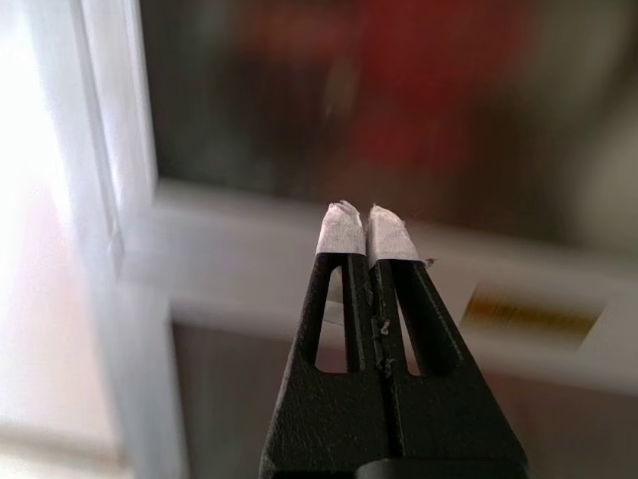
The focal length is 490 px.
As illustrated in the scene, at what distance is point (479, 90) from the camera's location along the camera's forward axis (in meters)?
0.282

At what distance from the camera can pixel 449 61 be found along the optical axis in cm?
27.5

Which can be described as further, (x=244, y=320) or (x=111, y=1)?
(x=244, y=320)

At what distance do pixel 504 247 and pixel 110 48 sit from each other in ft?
0.921

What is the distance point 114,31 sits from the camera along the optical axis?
0.279 m

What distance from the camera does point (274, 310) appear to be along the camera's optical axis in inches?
15.45

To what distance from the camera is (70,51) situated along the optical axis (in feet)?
0.934

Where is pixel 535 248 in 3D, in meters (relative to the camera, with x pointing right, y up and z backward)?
(0.151, -0.006, -0.336)

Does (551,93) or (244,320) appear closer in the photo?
(551,93)

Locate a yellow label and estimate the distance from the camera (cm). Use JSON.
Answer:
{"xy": [532, 315], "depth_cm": 36.8}

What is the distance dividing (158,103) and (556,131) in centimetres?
24.2

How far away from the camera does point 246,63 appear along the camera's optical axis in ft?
0.940

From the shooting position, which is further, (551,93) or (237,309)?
(237,309)

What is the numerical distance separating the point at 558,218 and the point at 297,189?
0.174m

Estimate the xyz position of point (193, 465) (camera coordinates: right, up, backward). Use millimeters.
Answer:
(-141, -256, -555)

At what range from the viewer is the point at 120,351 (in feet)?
1.468

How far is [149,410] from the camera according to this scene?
500 millimetres
